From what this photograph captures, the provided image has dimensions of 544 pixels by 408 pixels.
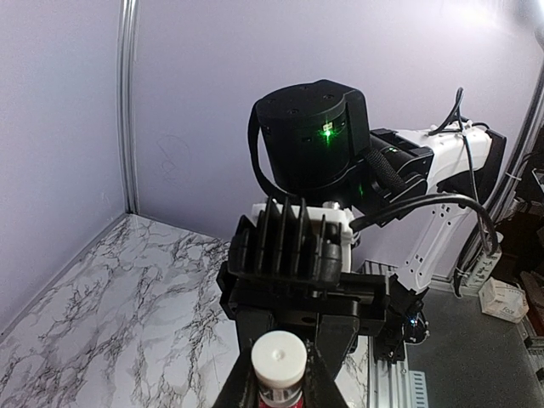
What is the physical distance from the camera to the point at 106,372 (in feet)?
1.269

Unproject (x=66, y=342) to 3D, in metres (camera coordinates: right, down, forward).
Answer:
(-0.404, 0.254, 0.408)

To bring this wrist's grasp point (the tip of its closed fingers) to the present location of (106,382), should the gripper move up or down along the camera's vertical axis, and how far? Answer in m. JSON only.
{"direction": "down", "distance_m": 0.243}

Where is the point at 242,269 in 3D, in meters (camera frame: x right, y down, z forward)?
(-0.010, 0.018, 0.084)

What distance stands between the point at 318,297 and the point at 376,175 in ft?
0.350

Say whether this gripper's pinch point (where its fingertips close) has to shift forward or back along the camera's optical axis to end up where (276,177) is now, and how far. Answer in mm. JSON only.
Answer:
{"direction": "forward", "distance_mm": 106}

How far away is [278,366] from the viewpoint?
6.9 centimetres

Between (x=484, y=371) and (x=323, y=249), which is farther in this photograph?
(x=484, y=371)

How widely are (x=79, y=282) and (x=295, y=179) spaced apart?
60.8cm

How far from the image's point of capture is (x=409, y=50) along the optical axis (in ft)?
1.635

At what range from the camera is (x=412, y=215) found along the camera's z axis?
26.95 inches

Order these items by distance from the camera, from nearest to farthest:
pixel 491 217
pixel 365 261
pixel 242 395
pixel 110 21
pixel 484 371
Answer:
pixel 242 395 < pixel 484 371 < pixel 110 21 < pixel 491 217 < pixel 365 261

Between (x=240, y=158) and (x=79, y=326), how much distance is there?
1.750ft

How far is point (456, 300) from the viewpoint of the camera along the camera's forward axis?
670 mm

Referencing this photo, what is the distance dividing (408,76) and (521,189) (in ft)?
1.355

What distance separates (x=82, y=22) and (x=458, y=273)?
1.160 m

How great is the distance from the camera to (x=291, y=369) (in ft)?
0.225

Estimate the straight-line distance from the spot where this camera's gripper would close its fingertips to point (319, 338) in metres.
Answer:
0.048

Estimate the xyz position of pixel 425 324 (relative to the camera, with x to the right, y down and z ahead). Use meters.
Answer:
(0.354, 0.274, 0.589)

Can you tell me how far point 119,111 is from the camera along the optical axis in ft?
2.215

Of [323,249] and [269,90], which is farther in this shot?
[269,90]

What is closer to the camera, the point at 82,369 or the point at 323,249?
the point at 323,249

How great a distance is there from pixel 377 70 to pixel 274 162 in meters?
0.485

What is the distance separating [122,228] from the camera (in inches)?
28.68

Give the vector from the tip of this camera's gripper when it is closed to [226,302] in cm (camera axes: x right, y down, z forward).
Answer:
(-3.2, 0.3, 7.5)

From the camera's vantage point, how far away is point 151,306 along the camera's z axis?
534 millimetres

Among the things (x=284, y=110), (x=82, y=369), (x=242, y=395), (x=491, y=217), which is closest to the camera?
(x=242, y=395)
